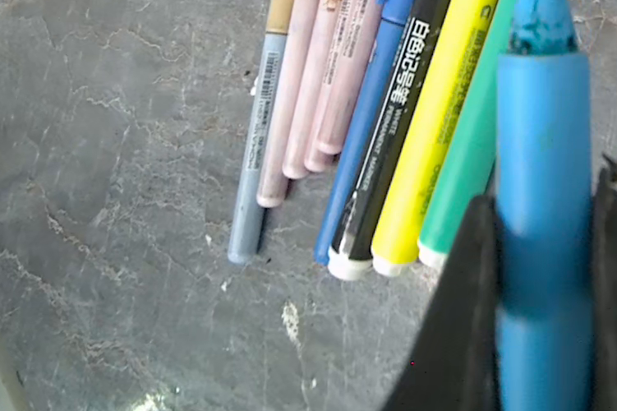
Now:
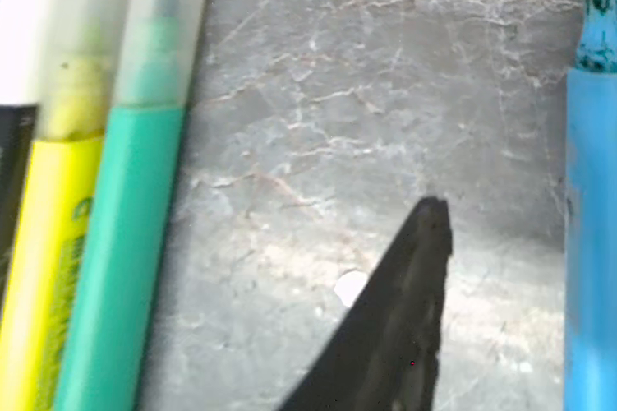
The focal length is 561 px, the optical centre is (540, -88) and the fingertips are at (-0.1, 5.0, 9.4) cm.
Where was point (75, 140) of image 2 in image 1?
out of view
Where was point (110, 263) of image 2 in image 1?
[501, 49]
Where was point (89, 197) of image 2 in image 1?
[492, 5]
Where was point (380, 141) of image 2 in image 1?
out of view
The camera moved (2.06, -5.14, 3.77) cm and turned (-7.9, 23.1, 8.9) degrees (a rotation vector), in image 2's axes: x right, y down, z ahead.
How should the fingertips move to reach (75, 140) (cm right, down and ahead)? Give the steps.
Same point in image 1: out of view, so can't triangulate
Estimated depth ≈ 13.2 cm
Right of the camera ≈ -11.0 cm
Down from the camera ≈ 5.1 cm
From the fingertips = (right, down, depth) − fingertips = (-11.0, 5.1, 13.2) − (-0.1, 5.0, 9.4) = (-10.9, 0.1, 3.8) cm
Between the fingers? no
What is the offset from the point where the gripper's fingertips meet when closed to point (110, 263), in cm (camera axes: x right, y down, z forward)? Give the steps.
Same point in image 1: (501, 49)
Lens distortion: small
With the camera's turn undone = (501, 49) rotated by (7.9, -23.1, -8.9) degrees = (277, 2)
Disparity in y = 2 − 263 = -261 px
Pixels from centre = 2 − (-88) = 90 px
Depth = (focal length × move down − pixels from centre × move ahead) / disparity = (561 × (-5.14) − 90 × 3.77) / (-261) = (-2883.54 − 339.3) / (-261) = -3222.84 / (-261) = 12.3 cm
Right of the camera ≈ -9.5 cm
Down from the camera ≈ 7.3 cm
From the fingertips = (right, down, depth) − fingertips = (-9.5, 7.3, 12.3) − (-0.1, 5.0, 9.4) = (-9.4, 2.3, 2.9) cm
Between the fingers? no
